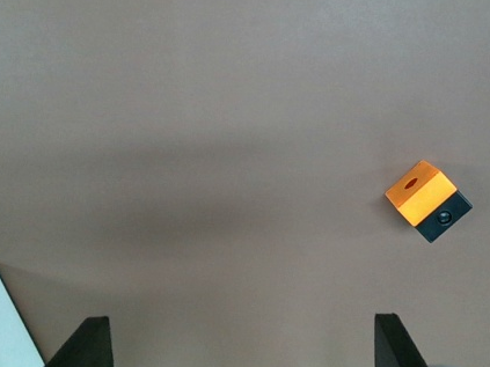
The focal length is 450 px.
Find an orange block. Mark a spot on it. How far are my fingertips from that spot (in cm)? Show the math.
Where the fingertips would meet: at (243, 321), depth ≈ 16.4 cm
Orange block: at (425, 188), depth ≈ 55.4 cm
Forward = object depth - fingertip depth = 55.4 - 16.4 = 39.0 cm
Right of the fingertips ≈ 20.0 cm
Down from the fingertips ≈ -2.3 cm
Total distance = √(forward² + right² + down²) = √(39.0² + 20.0² + (-2.3)²) = 43.9 cm
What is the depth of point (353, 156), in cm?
62.5
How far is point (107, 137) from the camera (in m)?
0.626
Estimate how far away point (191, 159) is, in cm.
63.0
